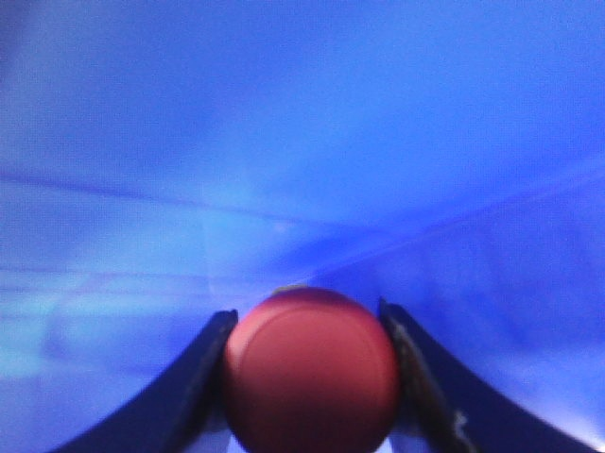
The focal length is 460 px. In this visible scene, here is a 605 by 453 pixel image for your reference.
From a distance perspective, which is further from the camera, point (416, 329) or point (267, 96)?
point (416, 329)

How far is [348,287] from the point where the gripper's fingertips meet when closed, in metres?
0.059

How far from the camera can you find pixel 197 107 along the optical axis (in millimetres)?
72

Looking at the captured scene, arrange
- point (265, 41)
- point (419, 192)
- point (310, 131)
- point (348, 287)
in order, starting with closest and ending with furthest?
point (265, 41)
point (310, 131)
point (419, 192)
point (348, 287)

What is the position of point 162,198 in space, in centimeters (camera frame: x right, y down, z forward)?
(-3.1, -0.4, 10.4)

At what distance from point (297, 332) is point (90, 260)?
83mm

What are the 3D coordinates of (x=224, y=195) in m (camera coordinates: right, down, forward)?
(-0.017, -0.005, 0.107)

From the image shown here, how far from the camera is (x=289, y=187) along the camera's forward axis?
0.348ft

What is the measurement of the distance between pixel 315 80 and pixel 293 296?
0.043 metres

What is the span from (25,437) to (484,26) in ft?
0.681

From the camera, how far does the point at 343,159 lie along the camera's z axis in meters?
0.097

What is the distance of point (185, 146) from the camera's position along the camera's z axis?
8.3cm

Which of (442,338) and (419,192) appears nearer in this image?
(419,192)

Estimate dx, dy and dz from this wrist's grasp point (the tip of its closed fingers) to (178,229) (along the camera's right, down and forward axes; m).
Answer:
(-0.035, -0.028, 0.008)

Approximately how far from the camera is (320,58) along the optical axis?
0.223 feet

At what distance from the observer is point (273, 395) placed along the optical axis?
8.6 cm

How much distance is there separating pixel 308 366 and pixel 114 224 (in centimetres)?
6.2

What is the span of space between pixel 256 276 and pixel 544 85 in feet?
0.402

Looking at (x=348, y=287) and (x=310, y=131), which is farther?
(x=348, y=287)

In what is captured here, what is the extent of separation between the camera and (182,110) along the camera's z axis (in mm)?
73

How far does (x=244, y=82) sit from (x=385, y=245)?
0.332ft

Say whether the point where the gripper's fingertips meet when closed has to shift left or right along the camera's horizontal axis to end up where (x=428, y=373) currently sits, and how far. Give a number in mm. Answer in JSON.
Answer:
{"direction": "right", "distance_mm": 19}

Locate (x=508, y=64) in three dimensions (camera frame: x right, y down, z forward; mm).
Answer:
(33, -24, 74)

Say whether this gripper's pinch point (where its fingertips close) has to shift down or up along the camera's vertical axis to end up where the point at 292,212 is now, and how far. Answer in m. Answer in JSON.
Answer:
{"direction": "up", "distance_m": 0.033}

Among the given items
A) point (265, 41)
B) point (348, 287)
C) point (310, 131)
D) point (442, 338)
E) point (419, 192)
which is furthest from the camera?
point (348, 287)

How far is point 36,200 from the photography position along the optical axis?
10.0 cm

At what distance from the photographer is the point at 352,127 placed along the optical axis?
3.41 inches
